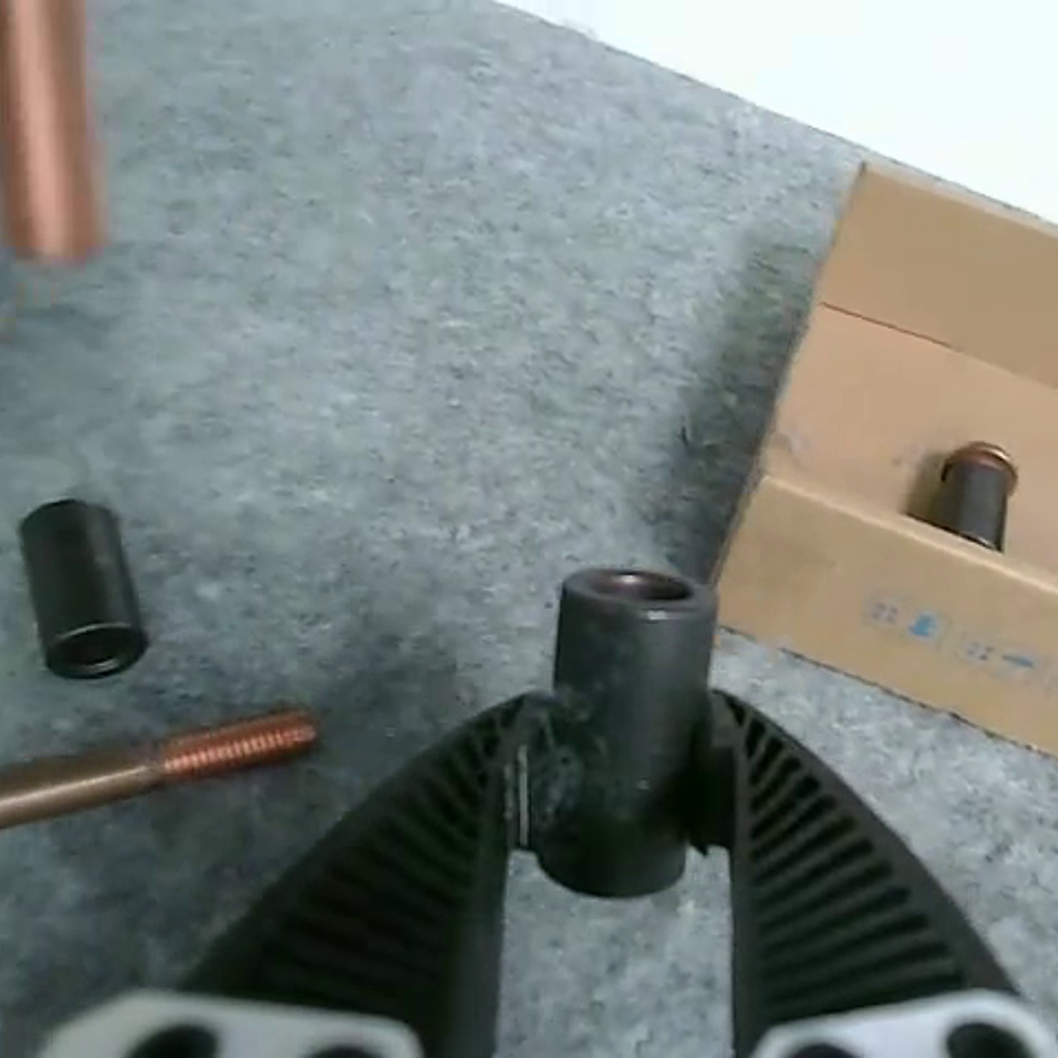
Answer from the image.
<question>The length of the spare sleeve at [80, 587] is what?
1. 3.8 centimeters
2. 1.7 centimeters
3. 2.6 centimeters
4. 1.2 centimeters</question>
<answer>1.</answer>
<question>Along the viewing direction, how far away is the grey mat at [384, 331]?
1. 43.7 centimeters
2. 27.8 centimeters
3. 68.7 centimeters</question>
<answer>2.</answer>
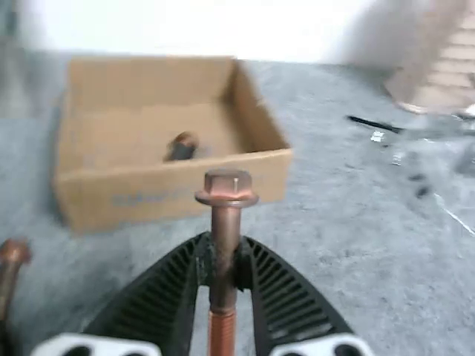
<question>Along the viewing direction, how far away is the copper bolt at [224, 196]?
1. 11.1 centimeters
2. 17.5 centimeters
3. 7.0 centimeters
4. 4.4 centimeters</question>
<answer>1.</answer>
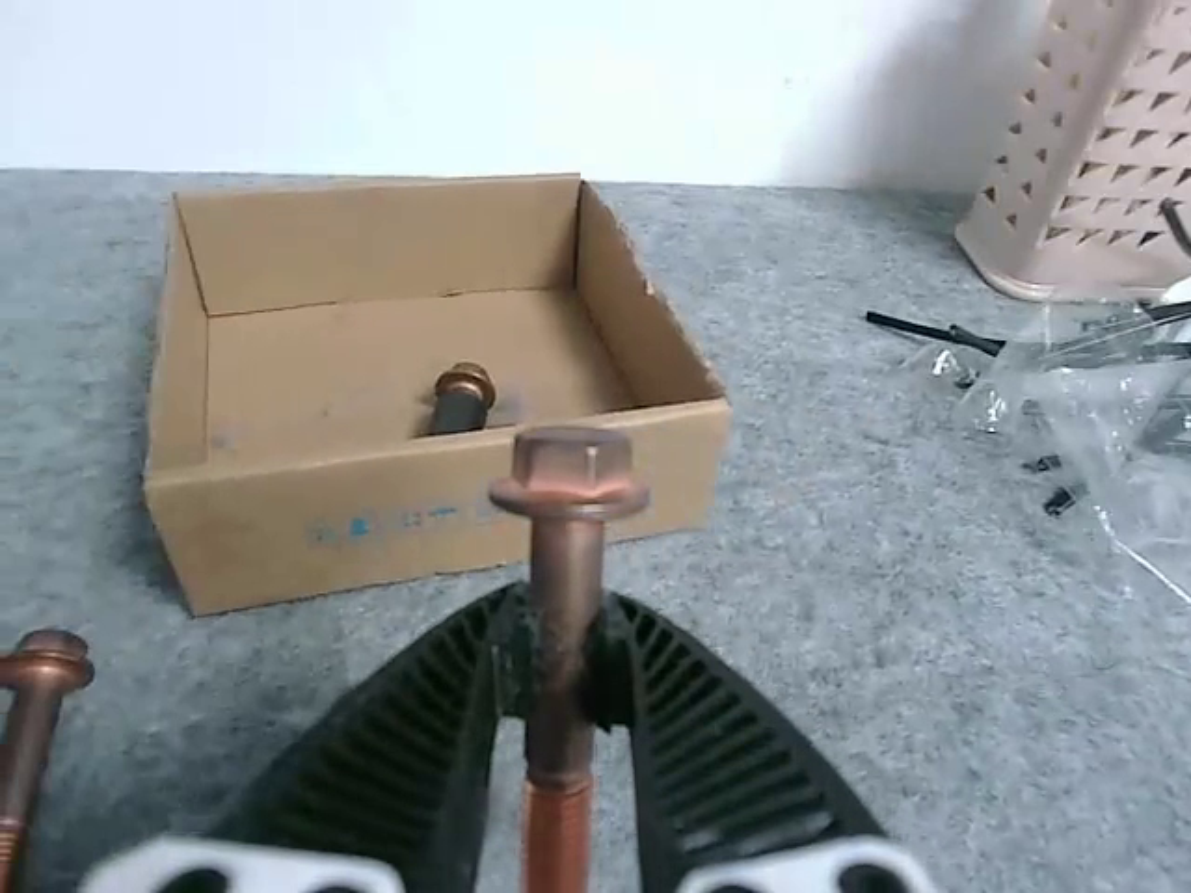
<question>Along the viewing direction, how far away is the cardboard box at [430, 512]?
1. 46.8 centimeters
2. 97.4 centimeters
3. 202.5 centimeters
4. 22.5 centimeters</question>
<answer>4.</answer>
